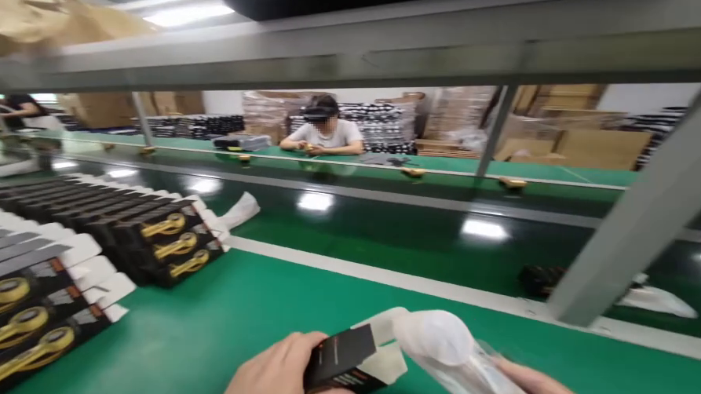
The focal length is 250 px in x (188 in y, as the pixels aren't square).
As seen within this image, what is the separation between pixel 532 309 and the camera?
41.5cm

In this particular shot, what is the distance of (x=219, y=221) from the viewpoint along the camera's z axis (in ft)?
1.71

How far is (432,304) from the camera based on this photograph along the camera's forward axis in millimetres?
420

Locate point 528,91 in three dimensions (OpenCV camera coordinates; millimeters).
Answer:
(2499, -2002, 3637)

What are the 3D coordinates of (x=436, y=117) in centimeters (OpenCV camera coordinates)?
(159.7, -200.1, 469.6)

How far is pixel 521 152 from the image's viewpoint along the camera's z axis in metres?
3.35

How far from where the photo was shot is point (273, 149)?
5.066 feet

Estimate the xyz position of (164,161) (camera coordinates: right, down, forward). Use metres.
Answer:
(-1.221, -0.305, 1.498)

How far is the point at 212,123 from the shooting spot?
5.14 metres

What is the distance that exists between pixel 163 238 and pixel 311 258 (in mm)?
254

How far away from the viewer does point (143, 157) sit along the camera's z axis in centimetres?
138.3

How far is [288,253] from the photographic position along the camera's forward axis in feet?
1.61

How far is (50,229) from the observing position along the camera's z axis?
0.35m
